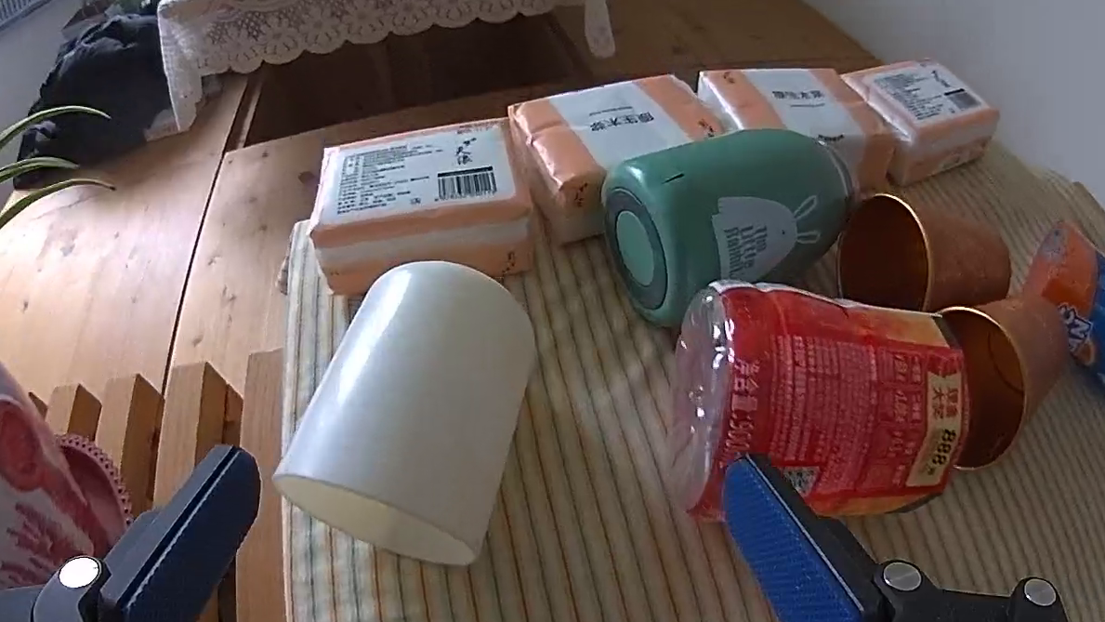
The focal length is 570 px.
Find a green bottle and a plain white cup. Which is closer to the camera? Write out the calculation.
Green bottle: at (744, 205), depth ≈ 21.5 cm
Plain white cup: at (398, 452), depth ≈ 16.3 cm
Depths: 16.3 < 21.5
Closer to the camera: plain white cup
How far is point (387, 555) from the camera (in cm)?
20.7
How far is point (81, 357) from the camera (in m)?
0.678
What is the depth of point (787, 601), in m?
0.075
